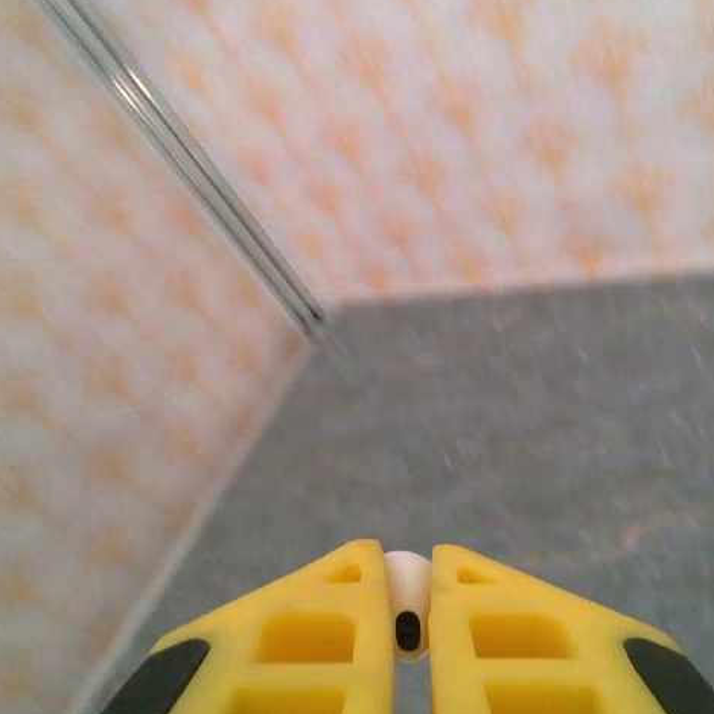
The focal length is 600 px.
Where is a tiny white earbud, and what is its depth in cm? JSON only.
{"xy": [405, 577], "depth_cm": 8.9}
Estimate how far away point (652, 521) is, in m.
0.425
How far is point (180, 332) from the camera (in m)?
0.738
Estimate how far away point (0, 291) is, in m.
0.579
